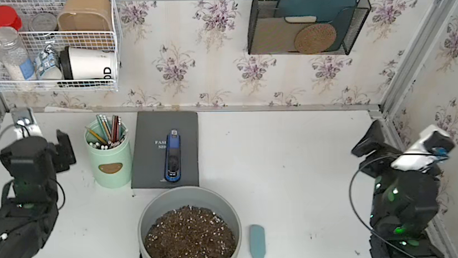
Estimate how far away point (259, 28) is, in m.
0.95
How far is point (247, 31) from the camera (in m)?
1.03
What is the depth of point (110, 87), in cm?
97.2
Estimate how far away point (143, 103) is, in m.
1.26
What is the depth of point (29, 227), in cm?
59.2
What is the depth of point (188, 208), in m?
0.89
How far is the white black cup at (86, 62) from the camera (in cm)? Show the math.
Opposite edges: (57, 62), (116, 62)
Actual span: about 13.3 cm
Span in pixels = 116 - 57 = 59 px
Focal length: about 410 px
Depth = focal length * actual span / span in pixels = 410 * 13.3 / 59 = 92.4 cm
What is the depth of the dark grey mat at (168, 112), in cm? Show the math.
Opposite edges: (138, 111), (199, 112)
Actual span: about 17.6 cm
Span in pixels = sqrt((199 - 138)^2 + (112 - 111)^2) = 61 px
Depth = focal length * actual span / span in pixels = 410 * 17.6 / 61 = 118.3 cm
